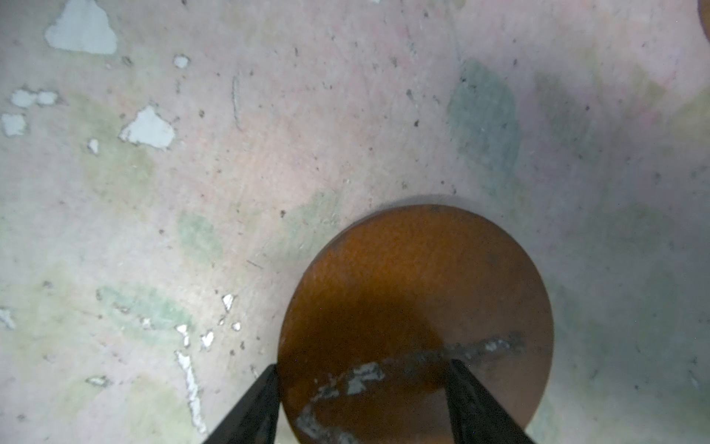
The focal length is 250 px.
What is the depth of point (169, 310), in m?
0.096
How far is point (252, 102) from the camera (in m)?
0.094
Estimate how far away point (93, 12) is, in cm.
8.7
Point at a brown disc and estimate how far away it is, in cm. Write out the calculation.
Location: (422, 289)
Endpoints: (283, 324), (552, 324)
Size in the image = 552 - 283 = 269 px
Real size ~ 10.8 cm
Distance from the camera = focal length * real size / size in the image = 250 * 10.8 / 269 = 10.0 cm
